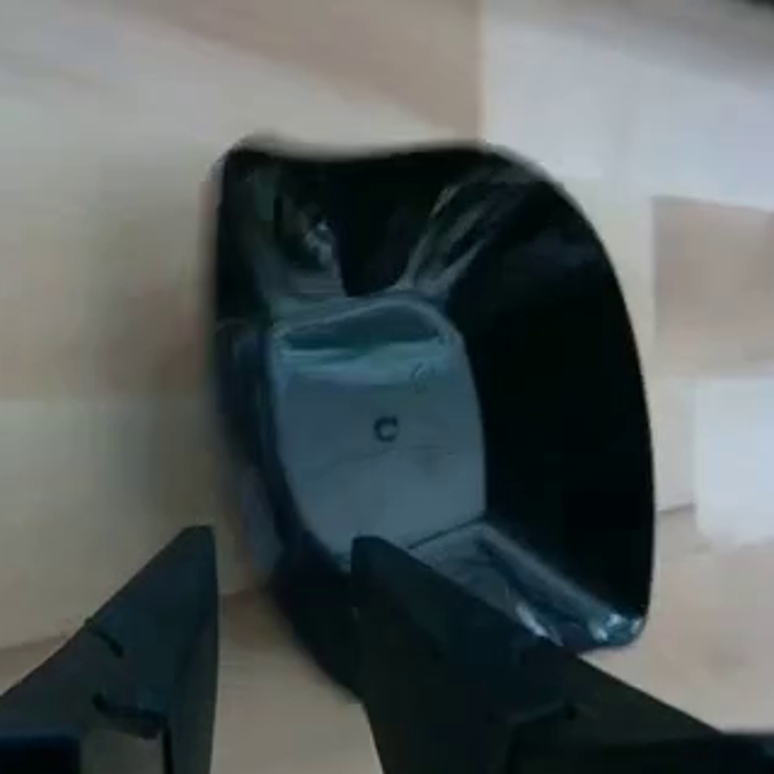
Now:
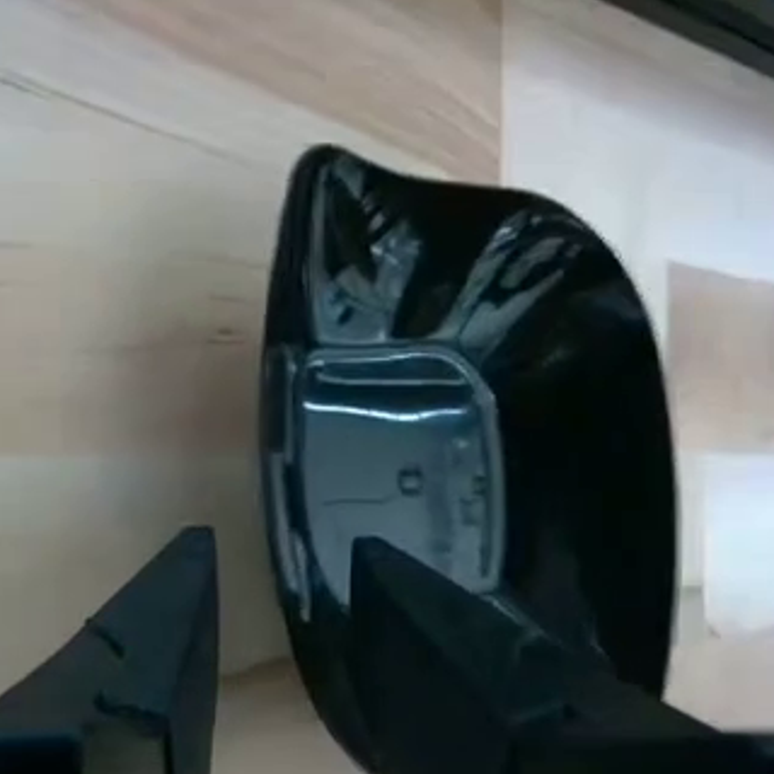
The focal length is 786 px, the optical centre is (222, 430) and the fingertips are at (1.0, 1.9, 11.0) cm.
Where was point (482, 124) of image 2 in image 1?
[463, 75]
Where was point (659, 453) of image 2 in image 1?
[629, 391]
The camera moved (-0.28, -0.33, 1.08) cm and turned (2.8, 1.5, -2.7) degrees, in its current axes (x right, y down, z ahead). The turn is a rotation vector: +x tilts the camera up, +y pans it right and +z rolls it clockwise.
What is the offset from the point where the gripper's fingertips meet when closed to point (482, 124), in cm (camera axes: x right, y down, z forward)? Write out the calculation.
In image 1: (463, 75)
Lens distortion: small
Without the rotation = (463, 75) rotated by (-2.8, -1.5, 2.7) degrees = (451, 134)
Shift in x = 451 - 482 = -31 px
Pixels from centre = 451 - 222 = 229 px
Depth = (focal length * move right - pixels from centre * move ahead) / shift = (786 * (-0.28) - 229 * 1.08) / (-31) = (-220.08 - 247.32) / (-31) = -467.4 / (-31) = 15.1 cm
Right of the camera = (x - centre x) * depth / focal length = (482 - 222) * 15.1 / 786 = 5.0 cm
Down from the camera = (y - centre y) * depth / focal length = (124 - 430) * 15.1 / 786 = -5.9 cm
Offset = (right, down, depth) - fingertips = (5.0, -5.9, 15.1) - (1.0, 1.9, 11.0) = (4.0, -7.8, 4.1) cm
Is that point where the fingertips would close? no
